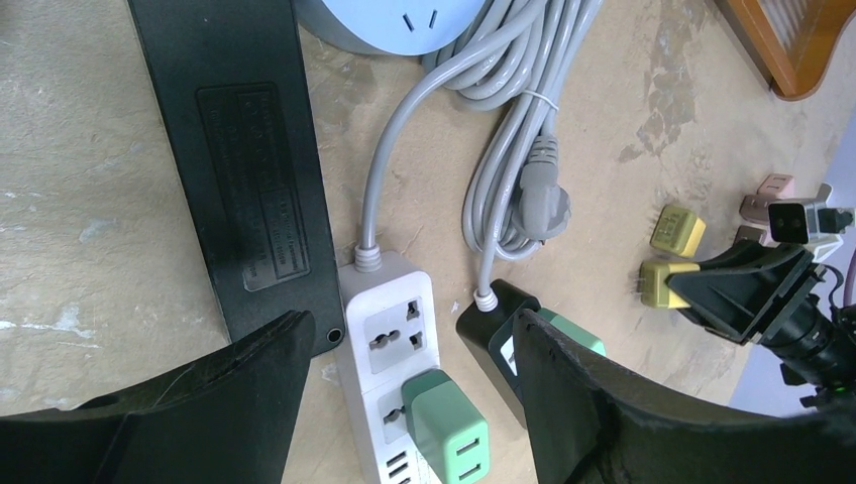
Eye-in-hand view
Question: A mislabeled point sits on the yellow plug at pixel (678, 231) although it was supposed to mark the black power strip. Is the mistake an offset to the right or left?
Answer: Right.

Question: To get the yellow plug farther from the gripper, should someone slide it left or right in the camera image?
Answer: Right.

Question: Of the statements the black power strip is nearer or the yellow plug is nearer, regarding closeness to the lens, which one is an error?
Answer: The yellow plug is nearer.

